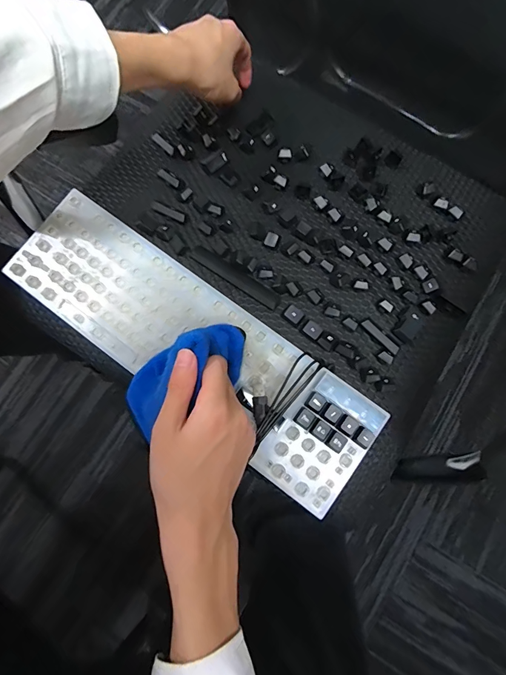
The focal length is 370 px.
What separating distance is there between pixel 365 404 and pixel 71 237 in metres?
0.37

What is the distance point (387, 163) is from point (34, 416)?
880 mm

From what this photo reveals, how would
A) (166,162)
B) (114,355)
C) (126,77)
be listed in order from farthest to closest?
(166,162) > (114,355) > (126,77)

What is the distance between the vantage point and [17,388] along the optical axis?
0.86 meters

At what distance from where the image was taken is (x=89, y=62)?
0.787 ft

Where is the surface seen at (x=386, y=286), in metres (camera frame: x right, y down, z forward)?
(0.154, -0.058, 0.421)

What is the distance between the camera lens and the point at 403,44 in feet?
2.94

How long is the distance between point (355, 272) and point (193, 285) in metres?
0.19

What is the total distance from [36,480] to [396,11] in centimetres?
137.6

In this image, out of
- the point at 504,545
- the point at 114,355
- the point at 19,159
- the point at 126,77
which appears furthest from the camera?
the point at 504,545

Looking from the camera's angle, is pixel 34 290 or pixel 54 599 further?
pixel 54 599

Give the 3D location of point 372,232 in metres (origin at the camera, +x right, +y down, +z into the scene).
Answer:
(0.144, -0.126, 0.438)

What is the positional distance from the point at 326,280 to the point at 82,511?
77.7 centimetres

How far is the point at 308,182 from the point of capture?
44.4 cm

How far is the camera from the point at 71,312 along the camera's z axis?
1.312 feet

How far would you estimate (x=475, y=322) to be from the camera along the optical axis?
89.6cm

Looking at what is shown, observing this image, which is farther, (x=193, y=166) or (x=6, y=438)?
(x=6, y=438)

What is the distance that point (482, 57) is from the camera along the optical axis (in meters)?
0.85

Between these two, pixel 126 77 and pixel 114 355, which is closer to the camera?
pixel 126 77

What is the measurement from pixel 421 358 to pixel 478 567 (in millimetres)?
677

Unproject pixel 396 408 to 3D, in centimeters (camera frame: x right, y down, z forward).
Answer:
(15.4, 7.6, 39.5)

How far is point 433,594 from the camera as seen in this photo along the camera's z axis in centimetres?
77.2

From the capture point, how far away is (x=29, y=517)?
81.5 centimetres
